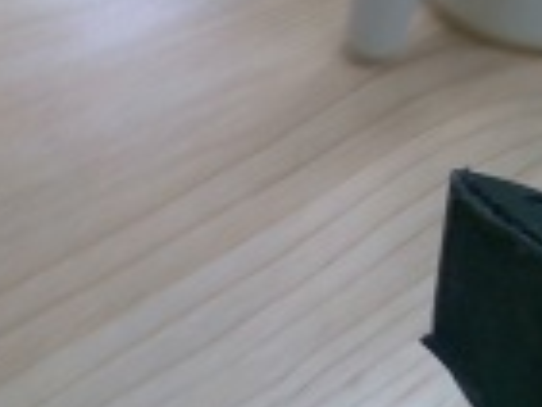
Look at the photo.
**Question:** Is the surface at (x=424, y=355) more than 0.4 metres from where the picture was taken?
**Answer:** Nope.

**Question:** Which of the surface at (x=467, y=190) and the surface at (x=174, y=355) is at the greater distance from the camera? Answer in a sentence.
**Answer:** The surface at (x=174, y=355) sits farther back.

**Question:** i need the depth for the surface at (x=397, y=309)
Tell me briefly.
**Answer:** 0.210 metres or so.

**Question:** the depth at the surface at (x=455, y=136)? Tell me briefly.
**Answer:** Roughly 0.252 metres.

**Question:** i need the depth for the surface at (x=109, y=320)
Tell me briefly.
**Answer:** 0.195 metres, roughly.

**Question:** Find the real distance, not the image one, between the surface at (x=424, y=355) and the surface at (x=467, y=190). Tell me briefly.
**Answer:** 0.108 metres or so.

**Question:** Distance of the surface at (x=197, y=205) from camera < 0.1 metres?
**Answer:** Nope.

